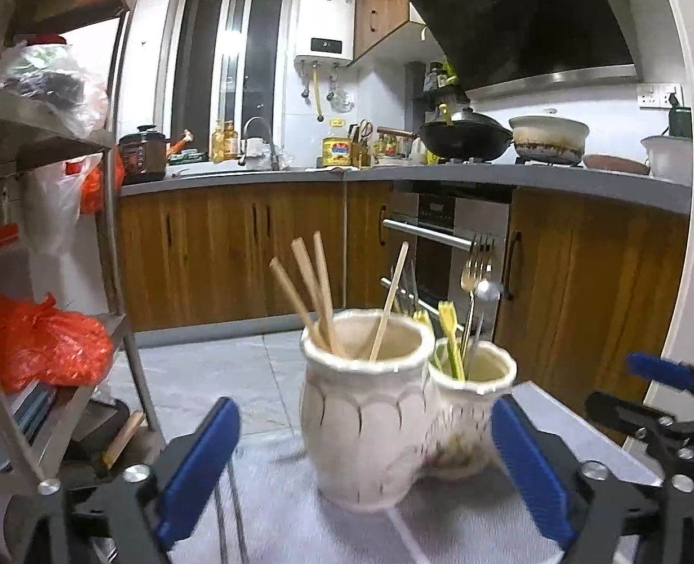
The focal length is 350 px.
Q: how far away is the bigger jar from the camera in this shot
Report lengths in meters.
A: About 0.19 m
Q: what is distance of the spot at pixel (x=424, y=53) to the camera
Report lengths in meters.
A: About 1.59 m
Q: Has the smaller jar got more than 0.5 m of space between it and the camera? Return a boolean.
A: False
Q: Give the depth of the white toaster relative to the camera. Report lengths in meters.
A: The camera can't see the white toaster from here.
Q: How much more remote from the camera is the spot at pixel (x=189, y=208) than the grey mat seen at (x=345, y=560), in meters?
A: About 1.25 m
